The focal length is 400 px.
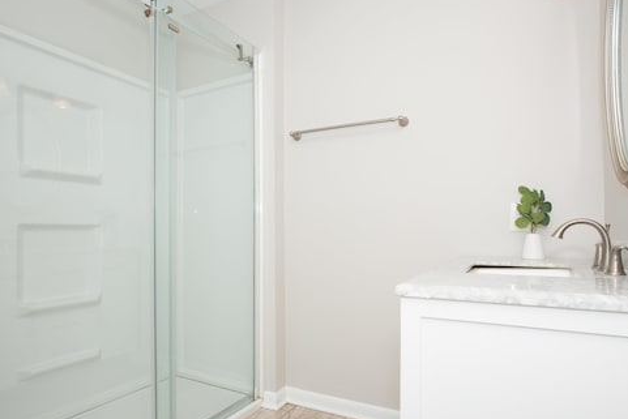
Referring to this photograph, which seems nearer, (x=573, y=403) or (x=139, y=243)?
(x=573, y=403)

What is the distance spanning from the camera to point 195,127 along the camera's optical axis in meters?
1.84

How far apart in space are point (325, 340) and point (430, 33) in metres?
1.55

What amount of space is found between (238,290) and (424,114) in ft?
4.05

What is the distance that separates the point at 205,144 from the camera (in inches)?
74.3

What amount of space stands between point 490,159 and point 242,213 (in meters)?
1.18

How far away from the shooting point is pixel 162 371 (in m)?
1.59

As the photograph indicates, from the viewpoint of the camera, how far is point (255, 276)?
212cm

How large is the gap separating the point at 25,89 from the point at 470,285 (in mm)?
1379

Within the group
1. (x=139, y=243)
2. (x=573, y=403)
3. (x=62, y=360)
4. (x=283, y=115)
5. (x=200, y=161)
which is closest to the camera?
(x=573, y=403)

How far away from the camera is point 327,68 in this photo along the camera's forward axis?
212 centimetres

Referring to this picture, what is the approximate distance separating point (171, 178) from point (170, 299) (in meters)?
0.52

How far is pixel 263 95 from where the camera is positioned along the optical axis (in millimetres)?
2180

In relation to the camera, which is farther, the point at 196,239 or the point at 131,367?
the point at 196,239

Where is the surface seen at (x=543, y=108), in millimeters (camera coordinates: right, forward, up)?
(905, 1670, 393)

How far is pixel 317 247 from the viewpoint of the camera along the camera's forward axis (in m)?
2.09

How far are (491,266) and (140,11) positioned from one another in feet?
5.41

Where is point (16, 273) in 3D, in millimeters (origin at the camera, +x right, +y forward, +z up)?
(-903, 1164, -194)

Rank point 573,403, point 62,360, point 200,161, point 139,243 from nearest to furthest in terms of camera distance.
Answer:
point 573,403 < point 62,360 < point 139,243 < point 200,161

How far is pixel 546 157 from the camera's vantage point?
5.42ft

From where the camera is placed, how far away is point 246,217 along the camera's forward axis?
209 centimetres

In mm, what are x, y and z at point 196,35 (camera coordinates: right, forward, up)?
(-541, 1858, 790)

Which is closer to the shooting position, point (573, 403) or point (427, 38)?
point (573, 403)
